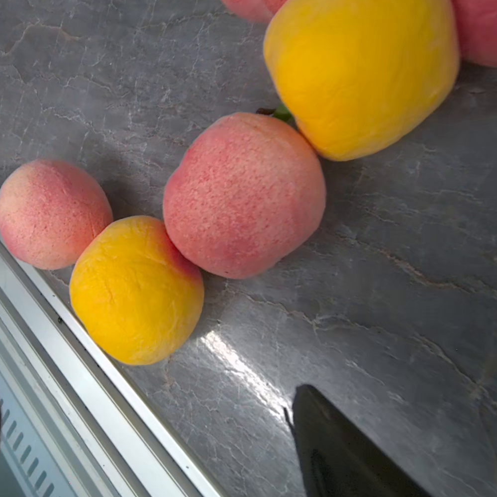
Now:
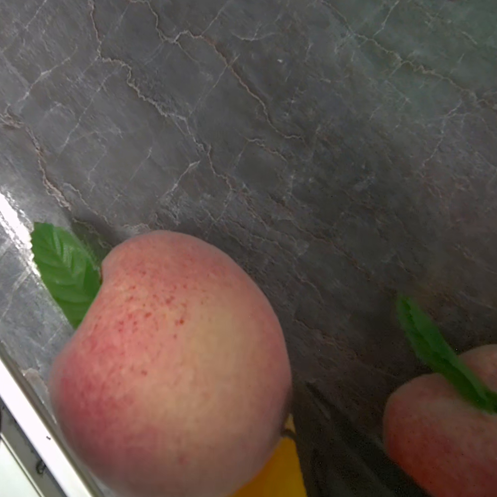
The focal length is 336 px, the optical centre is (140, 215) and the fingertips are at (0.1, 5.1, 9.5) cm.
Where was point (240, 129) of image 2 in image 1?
[101, 106]
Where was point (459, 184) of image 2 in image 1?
[217, 64]
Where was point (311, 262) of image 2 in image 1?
[150, 151]
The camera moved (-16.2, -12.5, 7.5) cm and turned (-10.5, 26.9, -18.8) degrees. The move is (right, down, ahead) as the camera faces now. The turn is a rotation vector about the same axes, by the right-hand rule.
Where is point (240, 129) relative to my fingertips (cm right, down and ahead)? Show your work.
Match in image 1: (101, 106)
Lens distortion: small
Corrected for the turn = (101, 106) rotated by (10.5, -26.9, 18.8) degrees = (-29, -32)
Parallax in x = -29 - 240 = -269 px
Pixels from centre = -29 - 140 = -169 px
Depth = (focal length * move right - pixels from centre * move ahead) / parallax = (336 * (-16.2) - (-169) * 7.5) / (-269) = (-5443.2 - (-1267.5)) / (-269) = -4175.7 / (-269) = 15.5 cm
Right of the camera ≈ 4.6 cm
Down from the camera ≈ -3.7 cm
From the fingertips = (right, down, depth) - fingertips = (4.6, -3.7, 15.5) - (0.1, 5.1, 9.5) = (4.5, -8.8, 6.0) cm
Between the fingers? no
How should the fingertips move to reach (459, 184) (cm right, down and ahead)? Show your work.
Match in image 1: (217, 64)
Lens distortion: small
Corrected for the turn = (217, 64) rotated by (10.5, -26.9, 18.8) degrees = (118, -1)
Parallax in x = 118 - 459 = -341 px
Pixels from centre = 118 - 140 = -22 px
Depth = (focal length * move right - pixels from centre * move ahead) / parallax = (336 * (-16.2) - (-22) * 7.5) / (-341) = (-5443.2 - (-165)) / (-341) = -5278.2 / (-341) = 15.5 cm
Right of the camera ≈ 14.8 cm
Down from the camera ≈ -1.3 cm
From the fingertips = (right, down, depth) - fingertips = (14.8, -1.3, 15.5) - (0.1, 5.1, 9.5) = (14.7, -6.4, 6.0) cm
Between the fingers? no
